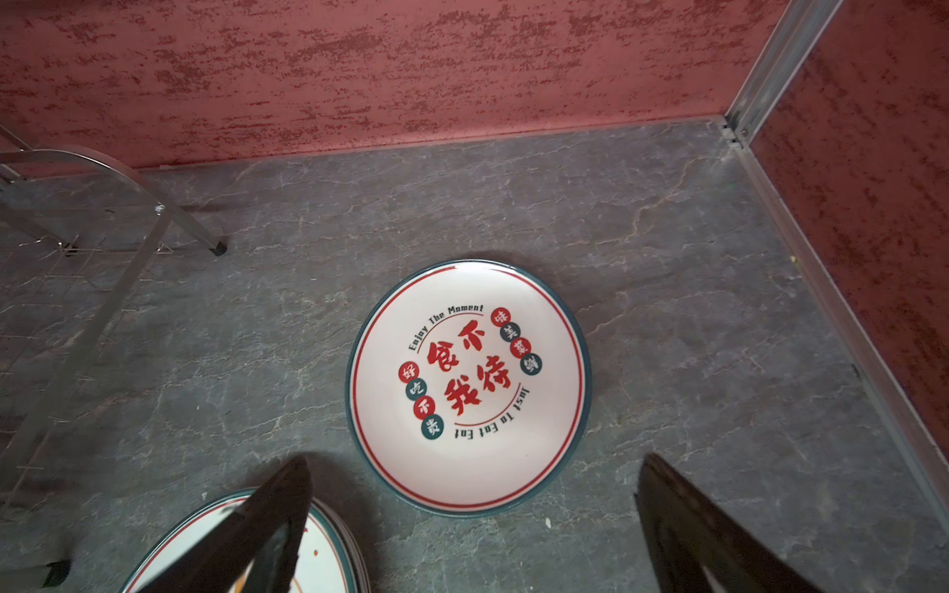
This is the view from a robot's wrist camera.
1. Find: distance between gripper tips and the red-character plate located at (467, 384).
Close to 0.20 meters.
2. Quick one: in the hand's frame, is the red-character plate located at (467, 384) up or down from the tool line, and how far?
It's 0.11 meters down.
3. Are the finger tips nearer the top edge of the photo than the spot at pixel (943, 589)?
Yes.
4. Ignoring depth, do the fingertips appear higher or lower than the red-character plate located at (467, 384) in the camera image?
The fingertips are lower in the camera image.
